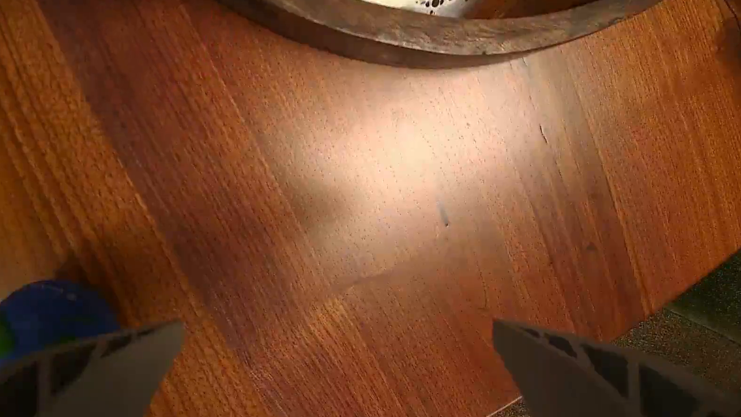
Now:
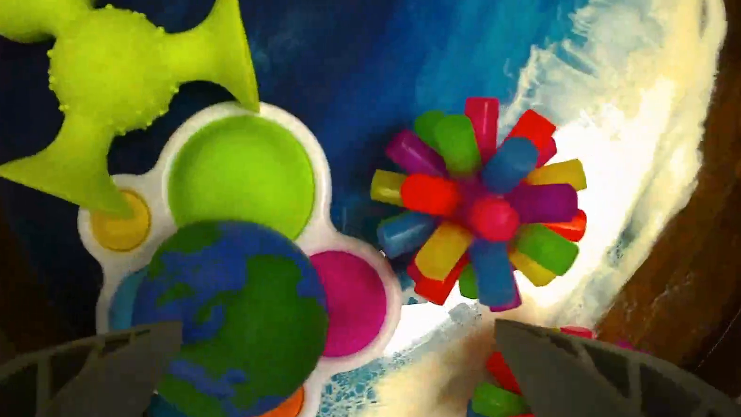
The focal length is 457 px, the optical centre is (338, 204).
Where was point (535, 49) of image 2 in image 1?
out of view
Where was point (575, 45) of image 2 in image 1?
out of view
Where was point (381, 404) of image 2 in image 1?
out of view
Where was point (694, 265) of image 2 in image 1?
out of view
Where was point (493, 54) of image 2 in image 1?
out of view
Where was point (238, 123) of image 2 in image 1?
out of view
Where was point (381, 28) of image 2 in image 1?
out of view
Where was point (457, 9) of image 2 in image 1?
out of view
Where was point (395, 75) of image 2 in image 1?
out of view
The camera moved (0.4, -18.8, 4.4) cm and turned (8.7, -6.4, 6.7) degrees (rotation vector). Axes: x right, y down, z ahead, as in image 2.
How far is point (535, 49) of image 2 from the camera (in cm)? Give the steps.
In image 1: out of view, so can't triangulate
Estimated depth ~ 19.8 cm
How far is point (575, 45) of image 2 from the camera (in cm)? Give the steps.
In image 1: out of view, so can't triangulate
Estimated depth ~ 19.8 cm
